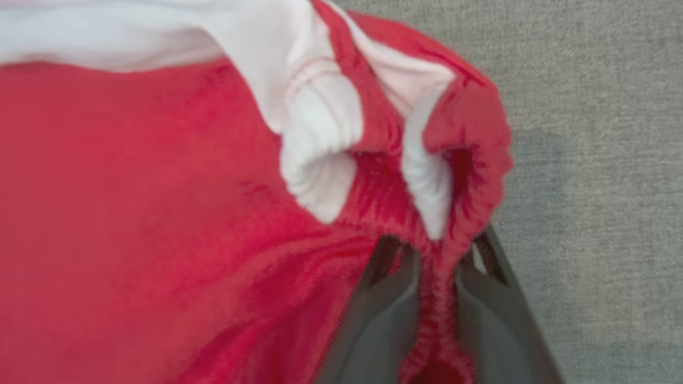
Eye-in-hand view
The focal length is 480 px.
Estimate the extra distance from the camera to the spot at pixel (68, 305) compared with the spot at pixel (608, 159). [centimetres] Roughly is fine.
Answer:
3
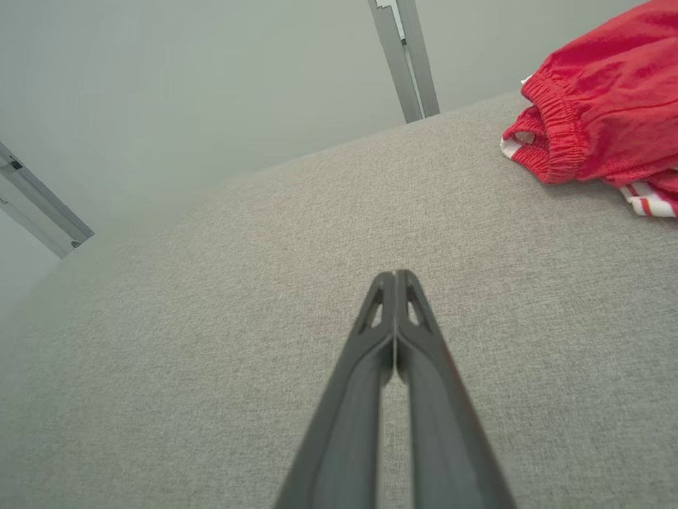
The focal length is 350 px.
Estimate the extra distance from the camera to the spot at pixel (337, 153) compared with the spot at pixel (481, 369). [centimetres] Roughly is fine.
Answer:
27
